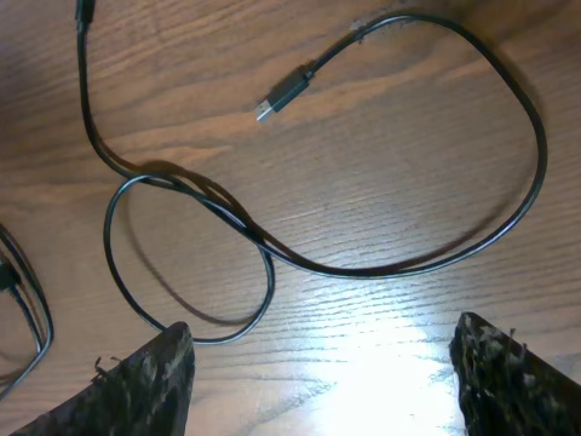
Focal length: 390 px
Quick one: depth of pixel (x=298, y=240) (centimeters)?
Approx. 27 cm.

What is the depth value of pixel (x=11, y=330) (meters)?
Approx. 0.37 m.

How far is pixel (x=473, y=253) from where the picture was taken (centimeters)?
Approx. 24 cm.

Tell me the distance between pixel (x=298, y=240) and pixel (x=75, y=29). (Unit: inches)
Approx. 9 in.

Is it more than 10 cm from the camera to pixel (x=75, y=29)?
Yep.

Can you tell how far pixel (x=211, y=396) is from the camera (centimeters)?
Approx. 32 cm.

